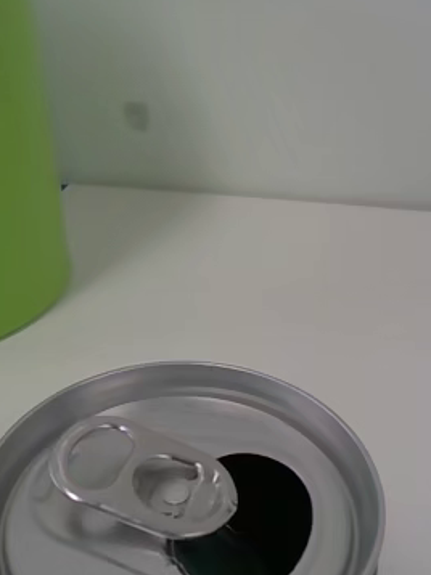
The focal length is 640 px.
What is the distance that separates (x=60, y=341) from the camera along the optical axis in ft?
0.944

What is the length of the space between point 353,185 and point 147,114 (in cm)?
13.9

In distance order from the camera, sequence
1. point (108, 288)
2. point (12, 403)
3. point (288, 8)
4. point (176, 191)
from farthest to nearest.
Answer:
point (176, 191) → point (288, 8) → point (108, 288) → point (12, 403)

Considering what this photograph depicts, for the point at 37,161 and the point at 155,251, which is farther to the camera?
the point at 155,251

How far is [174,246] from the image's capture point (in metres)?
0.370

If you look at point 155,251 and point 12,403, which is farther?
point 155,251

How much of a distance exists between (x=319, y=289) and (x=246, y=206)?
0.373 ft

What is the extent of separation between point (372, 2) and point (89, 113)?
183 mm

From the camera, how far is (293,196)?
1.405 feet

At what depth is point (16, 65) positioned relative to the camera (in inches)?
10.25

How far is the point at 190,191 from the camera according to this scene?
17.38 inches

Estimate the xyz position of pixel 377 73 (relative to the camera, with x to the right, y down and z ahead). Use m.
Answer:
(0.091, -0.120, 0.381)

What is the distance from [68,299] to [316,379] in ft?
0.440

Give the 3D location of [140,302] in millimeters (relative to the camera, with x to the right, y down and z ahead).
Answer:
(-37, 8, 316)

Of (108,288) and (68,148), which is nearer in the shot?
(108,288)

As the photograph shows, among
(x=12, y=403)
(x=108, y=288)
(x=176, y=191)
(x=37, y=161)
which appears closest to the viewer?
(x=12, y=403)

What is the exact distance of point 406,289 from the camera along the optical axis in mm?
325

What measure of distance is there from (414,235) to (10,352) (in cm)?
23.8

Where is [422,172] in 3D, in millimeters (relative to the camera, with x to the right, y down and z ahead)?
(124, -68, 401)

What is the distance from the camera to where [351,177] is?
0.413 m

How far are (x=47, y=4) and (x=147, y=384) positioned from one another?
1.193 ft

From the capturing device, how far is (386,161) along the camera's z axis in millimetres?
404

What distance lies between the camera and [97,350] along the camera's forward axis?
28.1 cm
